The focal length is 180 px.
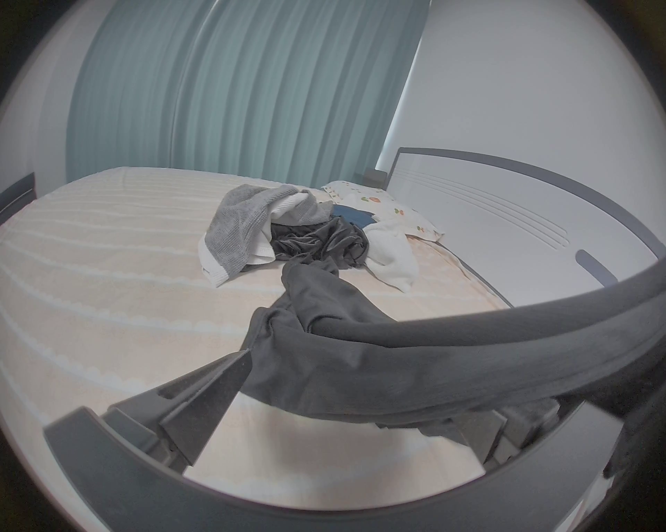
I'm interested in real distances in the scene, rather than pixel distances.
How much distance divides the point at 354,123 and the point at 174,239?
153.1cm

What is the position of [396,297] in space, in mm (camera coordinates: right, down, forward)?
(125, 62, 334)

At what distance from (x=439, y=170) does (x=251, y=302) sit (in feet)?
3.194

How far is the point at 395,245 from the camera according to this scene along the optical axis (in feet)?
1.158

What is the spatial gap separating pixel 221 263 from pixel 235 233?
0.049 meters

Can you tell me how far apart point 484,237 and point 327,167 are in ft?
4.204

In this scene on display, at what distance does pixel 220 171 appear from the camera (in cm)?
119.9

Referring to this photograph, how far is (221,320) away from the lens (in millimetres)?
188

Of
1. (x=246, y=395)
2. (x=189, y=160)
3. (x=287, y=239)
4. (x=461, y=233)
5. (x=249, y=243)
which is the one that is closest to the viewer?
(x=246, y=395)

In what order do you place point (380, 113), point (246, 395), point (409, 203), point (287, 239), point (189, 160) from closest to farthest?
point (246, 395) → point (287, 239) → point (409, 203) → point (189, 160) → point (380, 113)

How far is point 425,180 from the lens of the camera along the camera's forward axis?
84.2 centimetres

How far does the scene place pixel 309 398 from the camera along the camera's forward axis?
5.22 inches

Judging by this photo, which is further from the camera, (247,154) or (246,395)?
(247,154)

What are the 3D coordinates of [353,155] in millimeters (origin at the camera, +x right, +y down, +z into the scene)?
(189, -947, 1394)

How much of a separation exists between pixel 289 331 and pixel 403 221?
0.670 meters

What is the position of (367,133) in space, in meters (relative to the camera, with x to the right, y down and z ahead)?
(0.301, -1.108, 1.291)

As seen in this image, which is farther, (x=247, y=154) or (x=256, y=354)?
(x=247, y=154)

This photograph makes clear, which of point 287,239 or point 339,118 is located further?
point 339,118

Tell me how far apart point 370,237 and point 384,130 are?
1479 millimetres

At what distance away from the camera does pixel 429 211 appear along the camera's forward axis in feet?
2.631

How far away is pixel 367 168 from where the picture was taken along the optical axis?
147.1 centimetres

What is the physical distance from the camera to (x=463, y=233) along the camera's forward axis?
0.615 metres

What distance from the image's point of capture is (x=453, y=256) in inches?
24.34
